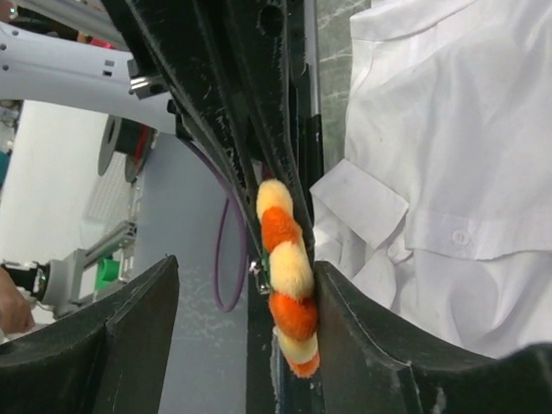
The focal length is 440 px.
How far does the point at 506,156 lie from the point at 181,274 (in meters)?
0.478

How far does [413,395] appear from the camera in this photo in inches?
1.87

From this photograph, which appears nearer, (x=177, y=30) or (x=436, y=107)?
(x=177, y=30)

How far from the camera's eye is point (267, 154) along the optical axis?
0.496 ft

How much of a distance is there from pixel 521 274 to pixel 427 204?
73 mm

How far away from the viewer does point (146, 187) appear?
865 millimetres

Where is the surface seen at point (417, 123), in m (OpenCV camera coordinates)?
(0.114, -0.067, 0.357)

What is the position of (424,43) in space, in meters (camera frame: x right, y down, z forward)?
(0.129, -0.143, 0.386)

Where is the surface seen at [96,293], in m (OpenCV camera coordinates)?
(-0.379, 0.181, 0.897)

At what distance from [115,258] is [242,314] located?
52.2cm

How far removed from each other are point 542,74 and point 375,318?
27.9 cm

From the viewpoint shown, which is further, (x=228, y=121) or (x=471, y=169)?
(x=471, y=169)

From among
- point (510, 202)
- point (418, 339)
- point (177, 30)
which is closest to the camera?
point (418, 339)

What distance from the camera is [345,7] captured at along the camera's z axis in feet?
1.639

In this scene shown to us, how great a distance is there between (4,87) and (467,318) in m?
0.417

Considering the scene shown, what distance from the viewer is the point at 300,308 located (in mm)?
135

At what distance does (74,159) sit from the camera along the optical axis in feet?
8.624

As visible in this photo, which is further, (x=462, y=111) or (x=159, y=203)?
(x=159, y=203)

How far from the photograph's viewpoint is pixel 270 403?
1.385 ft

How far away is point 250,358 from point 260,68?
386 millimetres

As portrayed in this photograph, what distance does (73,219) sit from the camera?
2.482 m

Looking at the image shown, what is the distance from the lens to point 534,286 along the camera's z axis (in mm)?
266

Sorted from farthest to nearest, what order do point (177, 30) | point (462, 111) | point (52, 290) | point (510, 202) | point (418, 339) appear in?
point (52, 290) > point (462, 111) > point (510, 202) > point (177, 30) > point (418, 339)
